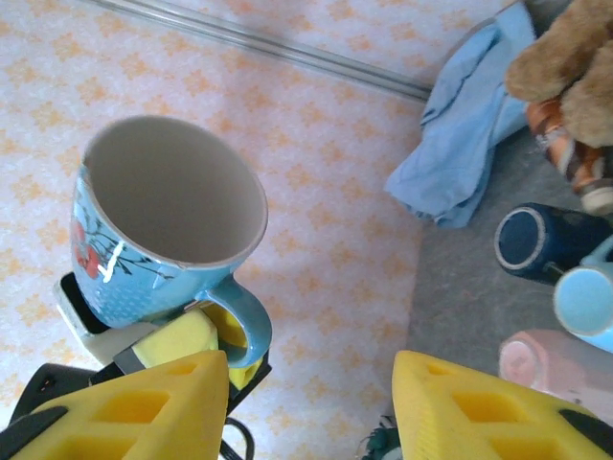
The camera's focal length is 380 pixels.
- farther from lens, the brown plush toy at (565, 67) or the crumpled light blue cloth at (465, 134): The crumpled light blue cloth.
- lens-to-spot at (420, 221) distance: 0.852 m.
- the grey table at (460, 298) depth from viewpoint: 0.627 m.
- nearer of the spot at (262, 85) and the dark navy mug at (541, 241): The dark navy mug at (541, 241).
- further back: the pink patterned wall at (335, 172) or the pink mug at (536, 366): The pink patterned wall.
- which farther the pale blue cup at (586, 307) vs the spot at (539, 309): The spot at (539, 309).
